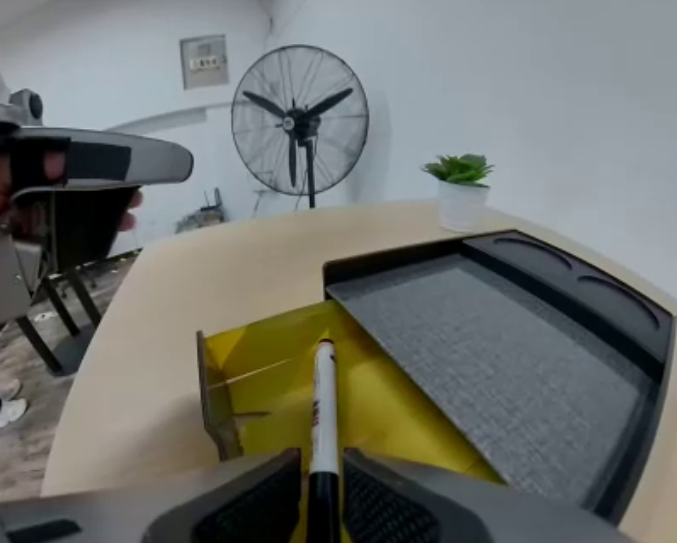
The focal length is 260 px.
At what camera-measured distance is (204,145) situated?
238.4 centimetres

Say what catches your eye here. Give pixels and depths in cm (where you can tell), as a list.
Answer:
- standing fan (298, 121): 119.8 cm
- small potted plant (461, 188): 45.9 cm
- black cap (324, 516)
- open yellow box (291, 378): 17.5 cm

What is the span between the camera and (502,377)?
4.25 inches

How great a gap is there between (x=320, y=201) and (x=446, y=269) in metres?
1.878

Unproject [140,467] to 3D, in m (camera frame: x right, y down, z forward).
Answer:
(-0.125, 0.116, 0.104)

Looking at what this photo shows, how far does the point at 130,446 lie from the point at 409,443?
0.185m

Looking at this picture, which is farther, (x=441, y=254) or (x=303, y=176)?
(x=303, y=176)

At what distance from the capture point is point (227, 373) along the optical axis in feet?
0.562

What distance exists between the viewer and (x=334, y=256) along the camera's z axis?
0.388m

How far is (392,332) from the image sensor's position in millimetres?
140

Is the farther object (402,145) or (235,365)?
(402,145)

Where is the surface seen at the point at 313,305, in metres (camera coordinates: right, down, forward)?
(-0.018, 0.025, 0.186)

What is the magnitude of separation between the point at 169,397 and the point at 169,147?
0.172 m

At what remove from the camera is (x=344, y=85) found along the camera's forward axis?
1081 mm

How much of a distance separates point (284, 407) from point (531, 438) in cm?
14.2

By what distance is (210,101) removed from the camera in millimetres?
2223

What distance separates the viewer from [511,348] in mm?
126

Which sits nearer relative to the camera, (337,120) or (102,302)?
(337,120)
